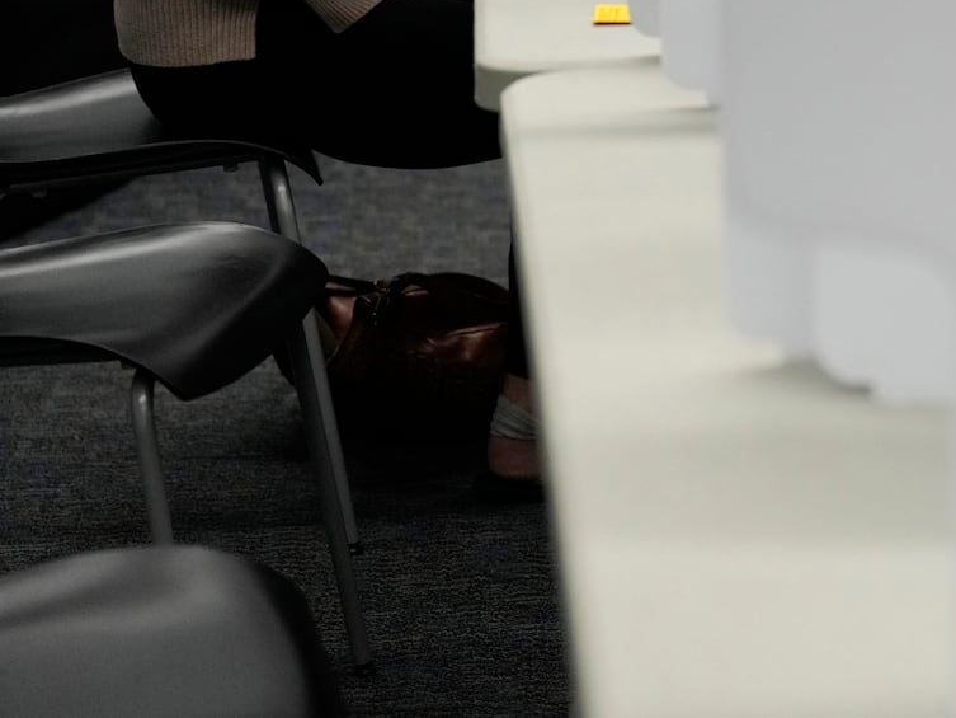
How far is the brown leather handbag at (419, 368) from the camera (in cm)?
659.3
